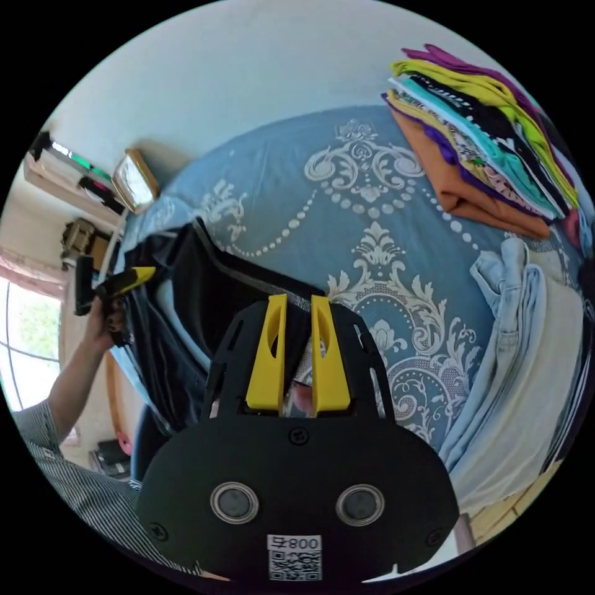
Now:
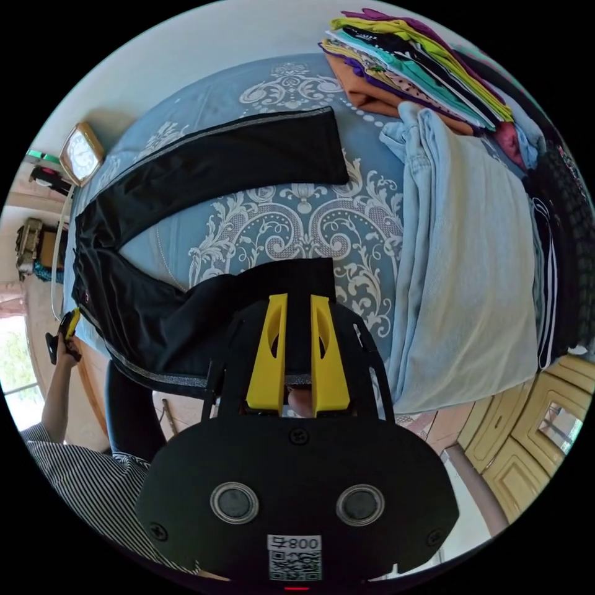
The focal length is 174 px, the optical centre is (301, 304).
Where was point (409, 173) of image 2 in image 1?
[496, 347]
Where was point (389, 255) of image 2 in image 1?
[448, 415]
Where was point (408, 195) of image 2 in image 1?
[485, 370]
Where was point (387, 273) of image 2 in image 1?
[440, 431]
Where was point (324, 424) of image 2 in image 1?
on the gripper
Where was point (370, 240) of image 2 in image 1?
[435, 402]
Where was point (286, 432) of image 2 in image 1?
on the gripper
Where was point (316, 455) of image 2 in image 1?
on the gripper
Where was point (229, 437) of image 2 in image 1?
on the gripper
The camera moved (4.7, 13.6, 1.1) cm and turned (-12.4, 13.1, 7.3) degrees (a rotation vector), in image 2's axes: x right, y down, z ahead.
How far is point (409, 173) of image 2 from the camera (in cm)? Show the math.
Match in image 1: (496, 347)
Lens distortion: too large to triangulate
Depth by eye ≈ 13.8 cm
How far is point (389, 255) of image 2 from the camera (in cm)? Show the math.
Match in image 1: (448, 415)
Lens distortion: too large to triangulate
Depth by eye ≈ 19.0 cm
